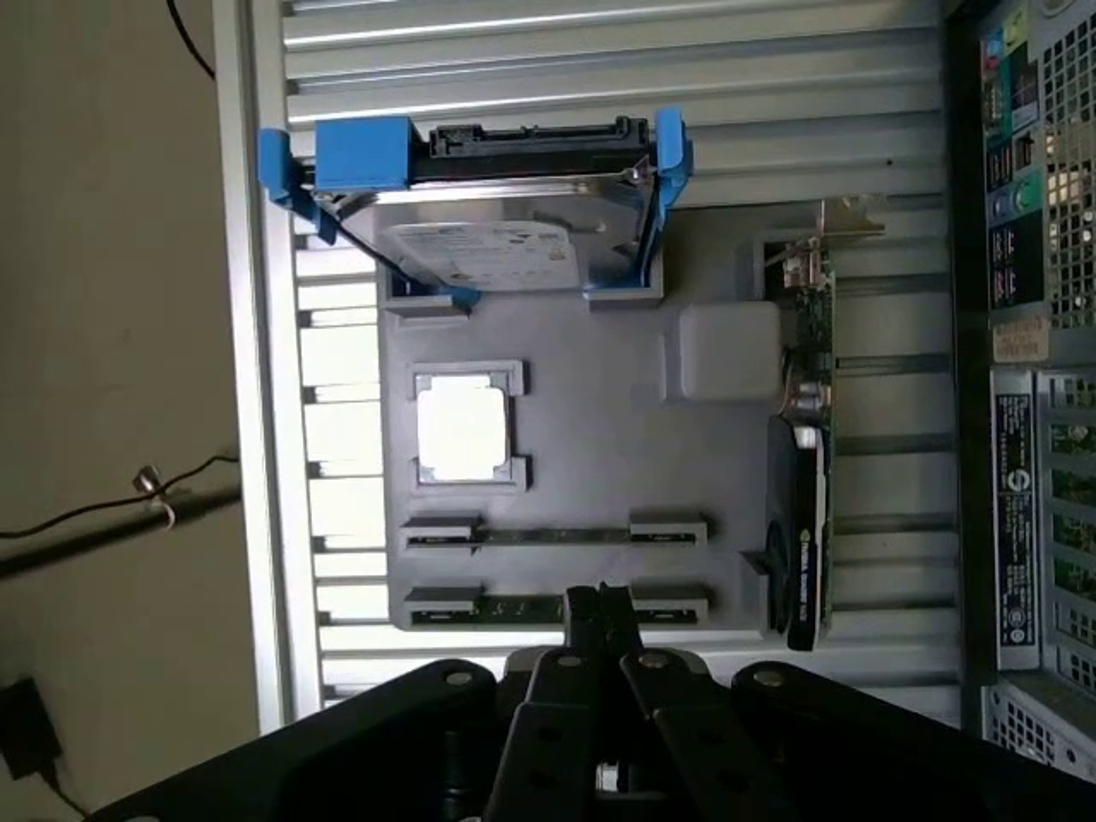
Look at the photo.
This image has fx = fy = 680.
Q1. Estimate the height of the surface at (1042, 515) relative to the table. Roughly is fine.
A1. 2 cm

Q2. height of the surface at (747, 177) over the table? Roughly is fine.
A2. 0 cm

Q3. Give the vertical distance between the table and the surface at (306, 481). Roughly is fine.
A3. 0 cm

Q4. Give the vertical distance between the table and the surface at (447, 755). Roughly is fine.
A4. 25 cm

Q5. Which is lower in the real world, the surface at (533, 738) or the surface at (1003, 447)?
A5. the surface at (1003, 447)

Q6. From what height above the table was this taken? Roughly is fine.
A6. 34 cm

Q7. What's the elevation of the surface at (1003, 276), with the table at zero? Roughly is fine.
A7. 3 cm

